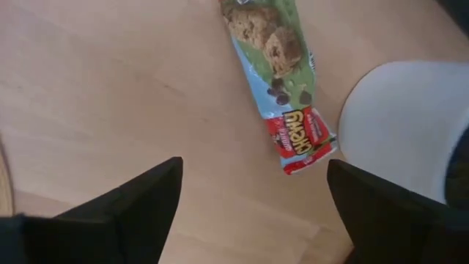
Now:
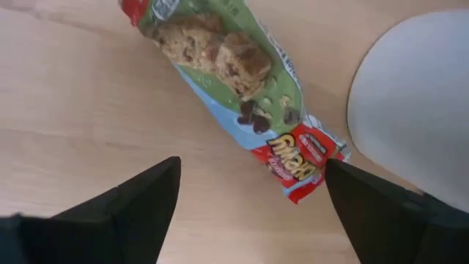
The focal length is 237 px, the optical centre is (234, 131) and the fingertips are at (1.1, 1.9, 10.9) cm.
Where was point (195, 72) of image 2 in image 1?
[247, 47]
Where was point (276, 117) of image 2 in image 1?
[294, 96]
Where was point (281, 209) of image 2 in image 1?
[272, 181]
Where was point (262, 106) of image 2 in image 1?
[287, 86]
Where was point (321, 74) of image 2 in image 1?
[328, 81]
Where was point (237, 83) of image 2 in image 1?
[276, 62]
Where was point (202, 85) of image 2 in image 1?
[249, 58]
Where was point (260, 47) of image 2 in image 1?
[298, 41]
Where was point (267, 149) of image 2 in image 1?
[280, 120]
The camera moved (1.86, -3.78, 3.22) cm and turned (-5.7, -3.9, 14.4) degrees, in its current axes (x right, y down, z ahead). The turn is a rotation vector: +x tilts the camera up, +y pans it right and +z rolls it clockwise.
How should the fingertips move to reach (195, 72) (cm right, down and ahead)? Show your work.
Same point in image 1: (247, 47)
Lens distortion: small
Without the rotation = (247, 47) rotated by (5.7, 3.9, -14.4) degrees = (239, 17)
Parallax in y = 17 - 72 = -55 px
Pixels from centre = 17 - 131 = -114 px
Depth = (focal length * move down - pixels from centre * move ahead) / parallax = (237 * (-3.78) - (-114) * 3.22) / (-55) = (-895.86 - (-367.08)) / (-55) = -528.78 / (-55) = 9.6 cm
Right of the camera = (x - centre x) * depth / focal length = (195 - 234) * 9.6 / 237 = -1.6 cm
Down from the camera = (y - centre y) * depth / focal length = (72 - 131) * 9.6 / 237 = -2.4 cm
From the fingertips = (right, down, depth) - fingertips = (-1.6, -2.4, 9.6) - (1.1, 1.9, 10.9) = (-2.7, -4.3, -1.3) cm
Would the fingertips close on that exact spot? no
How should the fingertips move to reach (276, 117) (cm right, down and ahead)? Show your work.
Same point in image 1: (294, 96)
Lens distortion: small
Without the rotation = (294, 96) rotated by (5.7, 3.9, -14.4) degrees = (299, 54)
Parallax in y = 54 - 117 = -63 px
Pixels from centre = 54 - 131 = -77 px
Depth = (focal length * move down - pixels from centre * move ahead) / parallax = (237 * (-3.78) - (-77) * 3.22) / (-63) = (-895.86 - (-247.94)) / (-63) = -647.92 / (-63) = 10.3 cm
Right of the camera = (x - centre x) * depth / focal length = (276 - 234) * 10.3 / 237 = 1.8 cm
Down from the camera = (y - centre y) * depth / focal length = (117 - 131) * 10.3 / 237 = -0.6 cm
From the fingertips = (right, down, depth) - fingertips = (1.8, -0.6, 10.3) - (1.1, 1.9, 10.9) = (0.7, -2.5, -0.6) cm
Would the fingertips close on that exact spot? no
